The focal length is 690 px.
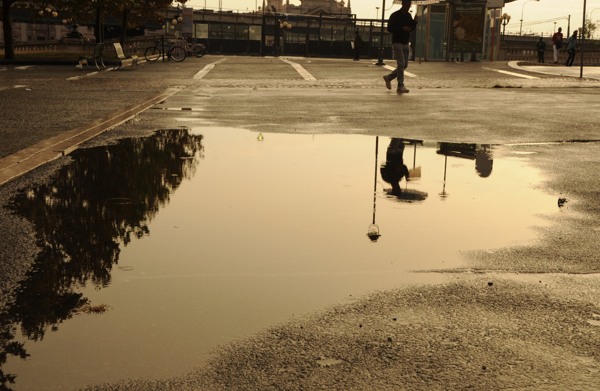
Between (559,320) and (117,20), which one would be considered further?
(117,20)

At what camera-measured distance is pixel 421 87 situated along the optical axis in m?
17.3

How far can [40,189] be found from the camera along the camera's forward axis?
4.91m

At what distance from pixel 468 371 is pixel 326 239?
1.60 meters

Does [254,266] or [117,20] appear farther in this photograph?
[117,20]

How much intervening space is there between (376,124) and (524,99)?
557cm

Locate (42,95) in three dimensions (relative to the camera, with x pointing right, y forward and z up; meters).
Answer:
(-4.98, 13.24, 1.94)

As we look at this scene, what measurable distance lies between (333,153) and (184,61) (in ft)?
84.5

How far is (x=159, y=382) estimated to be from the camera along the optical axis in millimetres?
2199

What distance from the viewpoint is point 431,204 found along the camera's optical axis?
467 centimetres

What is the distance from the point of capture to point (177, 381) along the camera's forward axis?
2.21 meters

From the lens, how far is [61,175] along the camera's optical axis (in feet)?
17.8

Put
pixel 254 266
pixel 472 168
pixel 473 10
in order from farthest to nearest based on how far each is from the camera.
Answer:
pixel 473 10 → pixel 472 168 → pixel 254 266

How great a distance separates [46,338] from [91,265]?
33.3 inches

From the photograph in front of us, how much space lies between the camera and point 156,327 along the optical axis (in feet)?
8.52

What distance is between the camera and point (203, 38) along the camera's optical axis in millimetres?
56902

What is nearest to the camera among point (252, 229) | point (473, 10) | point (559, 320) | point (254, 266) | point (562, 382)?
point (562, 382)

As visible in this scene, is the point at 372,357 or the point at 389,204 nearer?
the point at 372,357

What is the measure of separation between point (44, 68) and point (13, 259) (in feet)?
73.5

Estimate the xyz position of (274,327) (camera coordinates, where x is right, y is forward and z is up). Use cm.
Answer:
(-10, 262, -50)

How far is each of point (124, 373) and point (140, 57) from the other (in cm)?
3319

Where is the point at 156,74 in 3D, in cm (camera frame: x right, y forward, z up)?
(-456, 2174, 384)

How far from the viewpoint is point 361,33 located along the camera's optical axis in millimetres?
57429
